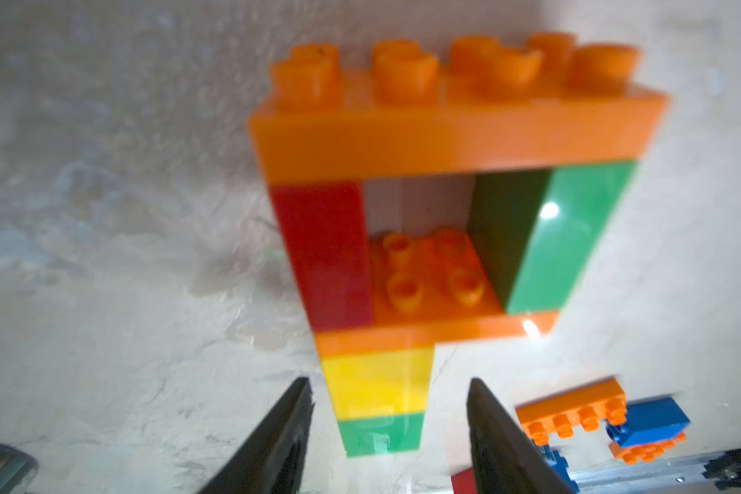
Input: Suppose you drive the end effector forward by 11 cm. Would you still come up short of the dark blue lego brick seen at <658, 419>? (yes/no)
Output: no
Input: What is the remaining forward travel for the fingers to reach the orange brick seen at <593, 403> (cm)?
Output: Something like 4.7 cm.
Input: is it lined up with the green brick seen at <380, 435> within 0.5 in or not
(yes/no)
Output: no
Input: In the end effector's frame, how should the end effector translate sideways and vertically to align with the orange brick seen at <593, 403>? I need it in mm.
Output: The sideways and vertical offset from the gripper's axis to the orange brick seen at <593, 403> is 123 mm to the right and 75 mm down.
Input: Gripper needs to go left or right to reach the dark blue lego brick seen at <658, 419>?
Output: My answer: right.
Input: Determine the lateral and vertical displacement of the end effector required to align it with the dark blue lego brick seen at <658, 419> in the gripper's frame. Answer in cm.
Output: It's 18.7 cm to the right and 10.9 cm down in the gripper's frame.
